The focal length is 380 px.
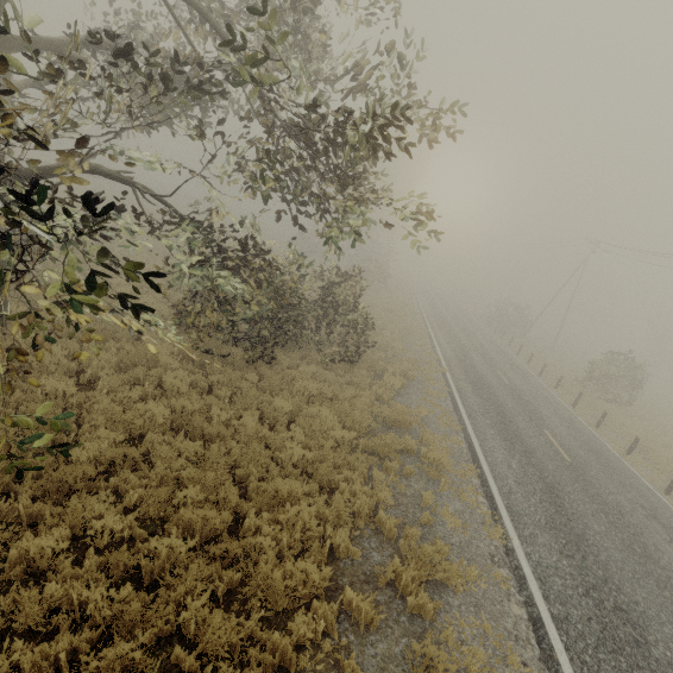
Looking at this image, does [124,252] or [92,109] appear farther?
[92,109]

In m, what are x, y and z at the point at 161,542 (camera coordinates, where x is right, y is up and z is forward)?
(-2.31, -2.74, 5.06)

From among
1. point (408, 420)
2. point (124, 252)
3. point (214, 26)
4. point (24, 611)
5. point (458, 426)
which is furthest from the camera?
point (124, 252)

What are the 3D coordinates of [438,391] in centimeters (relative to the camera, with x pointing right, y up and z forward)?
(423, -230, 1551)

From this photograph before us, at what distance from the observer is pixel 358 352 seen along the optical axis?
14.7m

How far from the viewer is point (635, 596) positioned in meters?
7.35

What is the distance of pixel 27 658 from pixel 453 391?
1460 centimetres

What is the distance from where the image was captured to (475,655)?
17.7 feet

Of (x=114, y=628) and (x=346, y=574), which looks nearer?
(x=114, y=628)

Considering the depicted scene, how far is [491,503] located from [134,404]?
850 cm

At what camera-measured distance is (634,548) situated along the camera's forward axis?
8.95 meters

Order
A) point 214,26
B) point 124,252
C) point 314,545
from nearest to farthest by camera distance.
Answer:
point 314,545 < point 214,26 < point 124,252

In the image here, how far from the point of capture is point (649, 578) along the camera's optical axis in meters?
8.04

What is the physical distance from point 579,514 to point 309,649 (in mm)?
8285

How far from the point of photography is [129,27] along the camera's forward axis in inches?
369

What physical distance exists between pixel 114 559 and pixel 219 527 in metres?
1.33

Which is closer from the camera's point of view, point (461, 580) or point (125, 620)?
point (125, 620)

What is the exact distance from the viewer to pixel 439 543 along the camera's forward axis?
693 centimetres

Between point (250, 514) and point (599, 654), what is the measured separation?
20.0 ft

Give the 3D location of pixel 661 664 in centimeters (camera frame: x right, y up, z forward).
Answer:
(540, -543, 601)

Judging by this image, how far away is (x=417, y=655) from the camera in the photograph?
4753 millimetres
